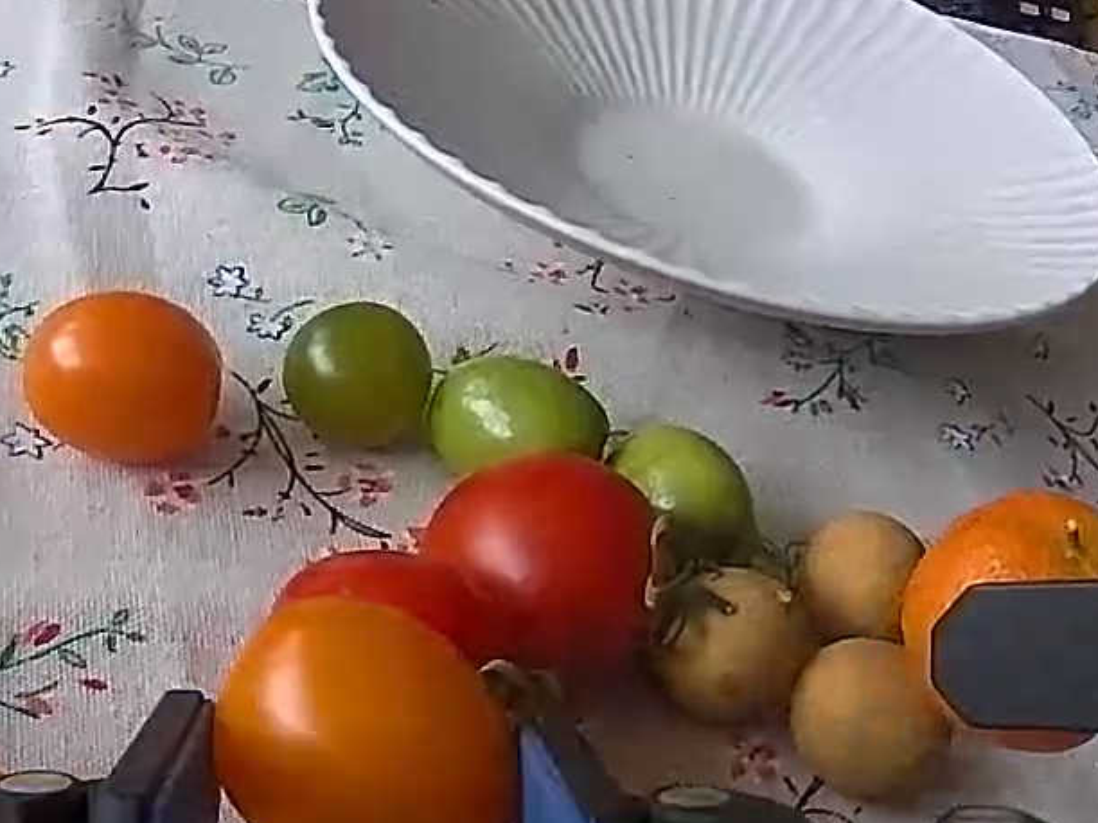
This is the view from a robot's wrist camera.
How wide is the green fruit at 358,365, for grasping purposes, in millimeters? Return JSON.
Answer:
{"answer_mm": 28}
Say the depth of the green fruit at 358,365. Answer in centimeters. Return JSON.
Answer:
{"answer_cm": 24.4}
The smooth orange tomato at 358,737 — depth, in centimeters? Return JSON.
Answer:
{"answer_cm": 13.9}
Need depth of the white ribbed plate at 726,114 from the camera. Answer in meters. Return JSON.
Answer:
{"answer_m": 0.364}
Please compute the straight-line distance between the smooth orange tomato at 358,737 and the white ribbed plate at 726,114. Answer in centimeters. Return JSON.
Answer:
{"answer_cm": 27.6}
